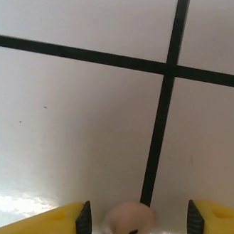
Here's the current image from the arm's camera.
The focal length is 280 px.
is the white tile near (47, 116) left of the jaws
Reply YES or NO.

YES

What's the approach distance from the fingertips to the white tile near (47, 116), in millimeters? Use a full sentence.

Moving straight along its axis, the tool tip reaches the level of the white tile near (47, 116) after 20 mm.

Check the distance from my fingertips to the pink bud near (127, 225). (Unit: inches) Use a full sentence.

The pink bud near (127, 225) lies roughly 0.3 in from the fingertips.

